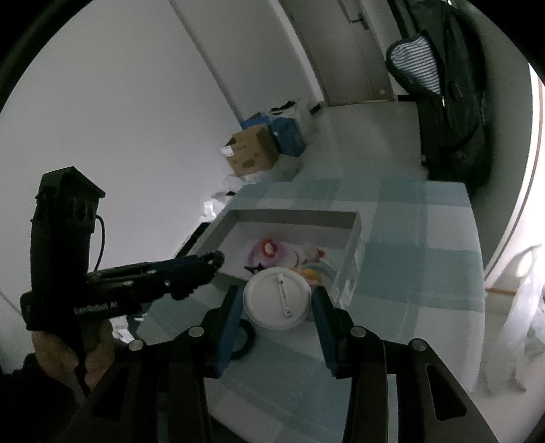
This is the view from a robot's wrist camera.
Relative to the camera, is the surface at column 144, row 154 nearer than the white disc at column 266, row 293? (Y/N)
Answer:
N
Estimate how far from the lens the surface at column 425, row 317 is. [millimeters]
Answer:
about 146 millimeters
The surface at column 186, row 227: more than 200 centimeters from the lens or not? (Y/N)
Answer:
N
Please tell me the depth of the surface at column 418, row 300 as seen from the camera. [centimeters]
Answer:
about 16.2 centimeters
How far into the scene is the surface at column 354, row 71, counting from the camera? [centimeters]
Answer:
about 165.1 centimeters
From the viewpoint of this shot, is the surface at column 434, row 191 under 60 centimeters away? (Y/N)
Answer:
Y
